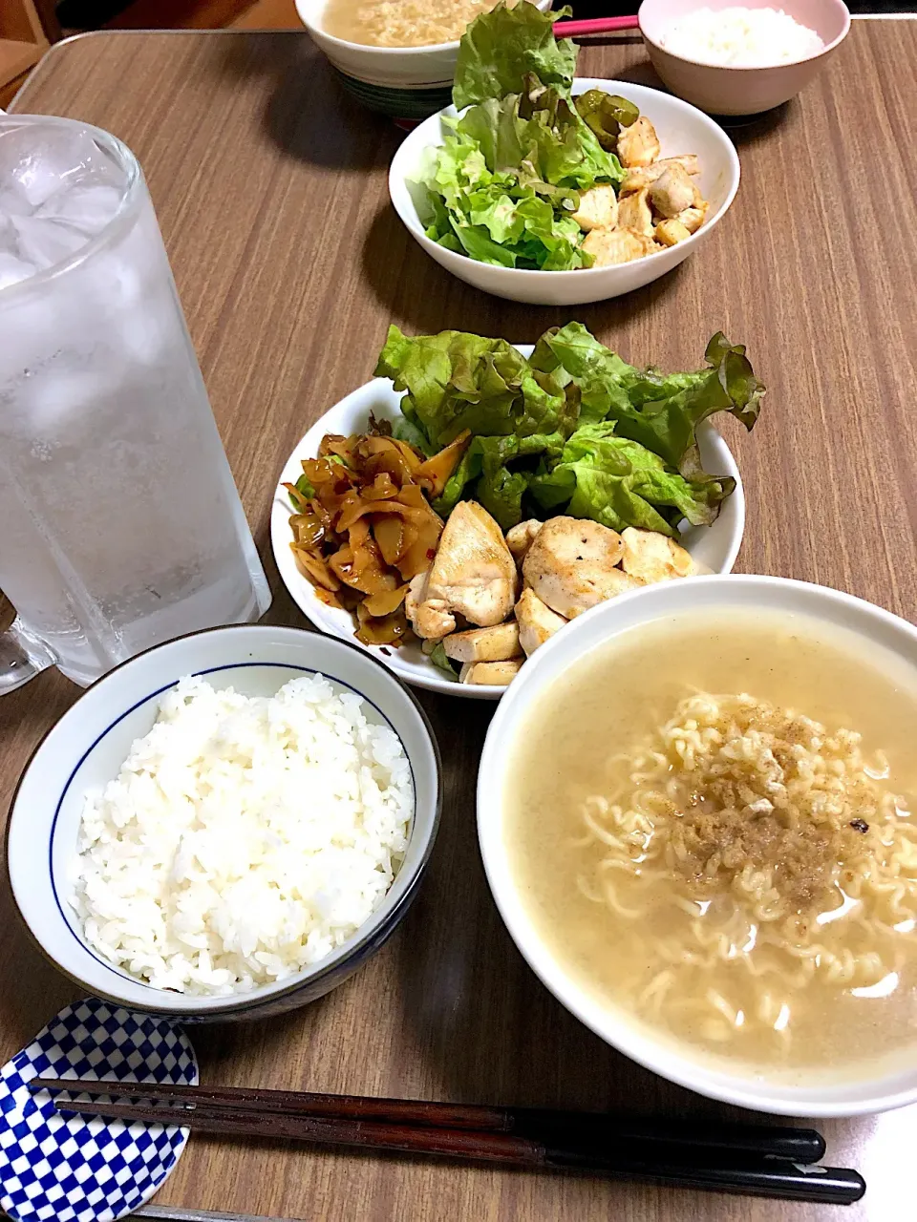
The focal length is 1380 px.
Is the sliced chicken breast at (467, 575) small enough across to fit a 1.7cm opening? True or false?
false
